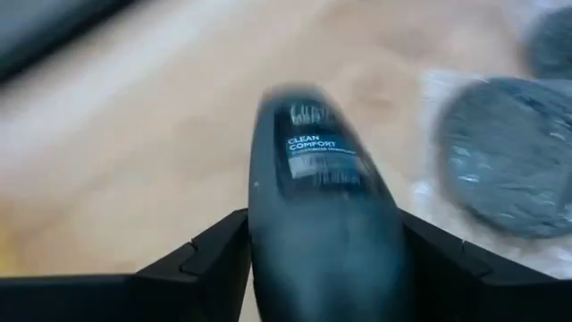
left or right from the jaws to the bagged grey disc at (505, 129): right
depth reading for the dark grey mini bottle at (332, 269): 7 cm
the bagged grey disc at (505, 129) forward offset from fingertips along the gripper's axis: 7 cm
